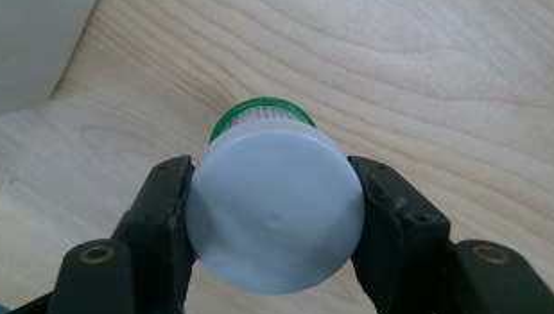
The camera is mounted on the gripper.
Input: Give me the range from the camera to the counter near [440, 60]. (Unit: cm) Round it.
Output: 19 centimeters
Input: Does pixel [400, 83] or the small white bottle near [271, 221] sit farther from the camera?
Output: pixel [400, 83]
Input: I need the actual distance from the counter near [440, 60] to the small white bottle near [271, 221], not the on-screen one. (Unit: cm) Round it.
Output: 15 centimeters
Input: Tell me how far into the scene pixel [85, 203] sits, measured from the camera. (Unit: cm) Round it.
Output: 20 centimeters
